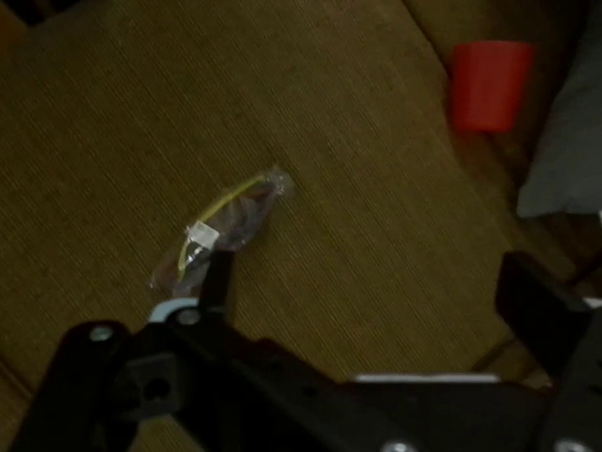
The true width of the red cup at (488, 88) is 7 cm.
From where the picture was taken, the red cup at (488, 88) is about 48 cm away.
